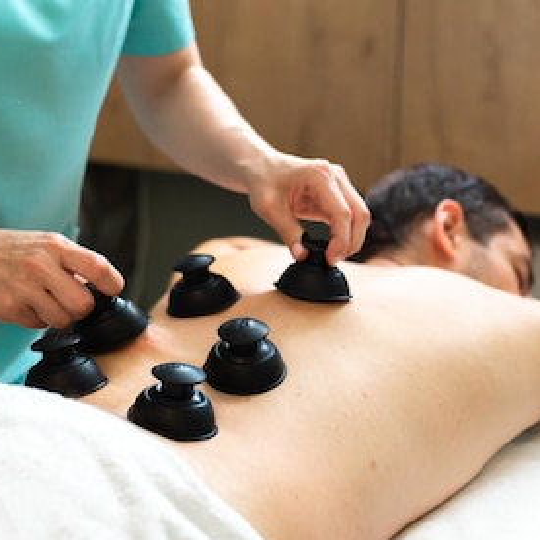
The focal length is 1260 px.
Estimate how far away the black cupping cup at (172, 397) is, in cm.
111.1
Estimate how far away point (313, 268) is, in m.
1.37
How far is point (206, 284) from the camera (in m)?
1.35
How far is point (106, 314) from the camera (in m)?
1.23
